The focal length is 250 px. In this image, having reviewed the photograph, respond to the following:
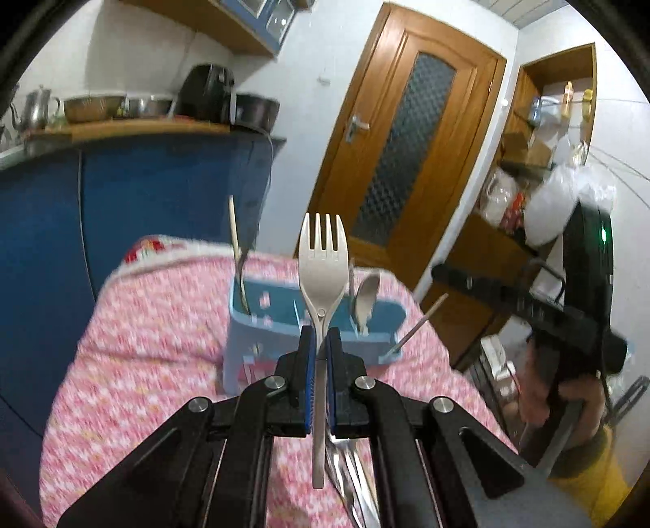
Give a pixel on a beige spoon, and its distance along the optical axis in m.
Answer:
[366,299], 0.264 m

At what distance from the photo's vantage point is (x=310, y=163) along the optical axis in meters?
1.41

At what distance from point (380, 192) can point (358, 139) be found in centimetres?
34.1

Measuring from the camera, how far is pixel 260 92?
1.22 meters

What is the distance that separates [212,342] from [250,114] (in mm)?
1219

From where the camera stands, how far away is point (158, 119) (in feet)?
2.08

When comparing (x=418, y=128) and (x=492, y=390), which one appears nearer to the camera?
(x=492, y=390)

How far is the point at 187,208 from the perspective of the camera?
0.74m

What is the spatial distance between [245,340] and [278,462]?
125 mm

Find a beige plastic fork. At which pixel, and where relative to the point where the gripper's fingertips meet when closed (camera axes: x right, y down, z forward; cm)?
(323,260), offset (0.0, -4.0, -0.4)

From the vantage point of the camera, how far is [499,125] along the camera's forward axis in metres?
1.06

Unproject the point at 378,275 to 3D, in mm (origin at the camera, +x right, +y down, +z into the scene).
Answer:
(57, 5, 258)

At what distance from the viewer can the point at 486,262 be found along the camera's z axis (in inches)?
39.94

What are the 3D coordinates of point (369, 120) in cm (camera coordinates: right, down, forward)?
(25.1, -84.6, 120.8)

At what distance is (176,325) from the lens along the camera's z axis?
278 mm

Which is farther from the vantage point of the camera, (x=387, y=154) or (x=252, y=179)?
(x=387, y=154)

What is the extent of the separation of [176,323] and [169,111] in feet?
2.94

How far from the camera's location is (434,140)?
48.01 inches

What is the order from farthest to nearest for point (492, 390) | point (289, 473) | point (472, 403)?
1. point (492, 390)
2. point (472, 403)
3. point (289, 473)

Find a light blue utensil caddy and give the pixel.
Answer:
[284,329]
